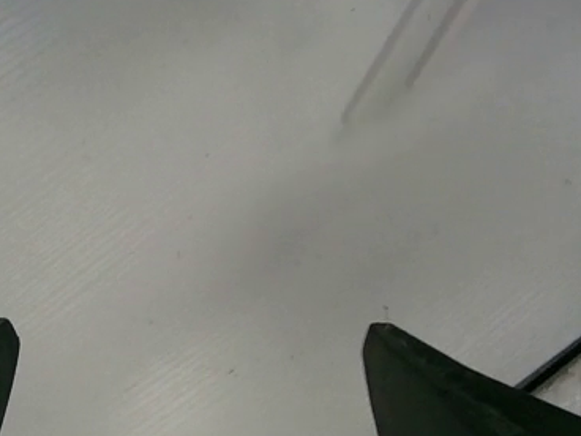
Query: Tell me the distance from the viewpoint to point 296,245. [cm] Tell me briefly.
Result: The depth of point 296,245 is 33.8 centimeters.
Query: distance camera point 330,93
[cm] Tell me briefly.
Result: The camera depth at point 330,93 is 33.4 centimeters.
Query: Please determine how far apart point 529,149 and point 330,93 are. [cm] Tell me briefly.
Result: Point 529,149 and point 330,93 sit about 12.5 centimeters from each other.
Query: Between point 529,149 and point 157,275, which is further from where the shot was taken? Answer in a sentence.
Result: Of point 157,275 and point 529,149, the one with the larger depth is point 529,149.
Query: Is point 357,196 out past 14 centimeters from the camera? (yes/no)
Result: yes
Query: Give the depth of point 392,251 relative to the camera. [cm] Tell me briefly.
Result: Point 392,251 sits 35.7 centimeters from the camera.
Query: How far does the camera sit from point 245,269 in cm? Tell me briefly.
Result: The distance from the camera to point 245,269 is 33.1 centimeters.
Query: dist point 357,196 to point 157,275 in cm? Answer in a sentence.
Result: The direct distance between point 357,196 and point 157,275 works out to 11.7 centimeters.
